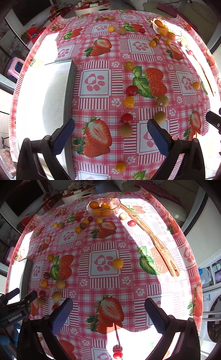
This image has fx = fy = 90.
Q: The brown fruit at 125,131 is how far from the camera?
A: 5.5 in
Q: What depth does the camera see the point at 75,52 at?
A: 9.5 in
Q: Along the viewing direction, how far away is the point at 104,93?
A: 7.2 in
Q: Depth-wise, which is further back, the strawberry-print tablecloth at 95,81 or the point at 111,142?
A: The strawberry-print tablecloth at 95,81
Q: Estimate how far the brown fruit at 125,131 lies from the yellow tomato at 129,102 in the physical scene.
A: 2.1 in
Q: Between the red tomato at 126,118 and the point at 39,107, which is at greater depth?
A: The point at 39,107
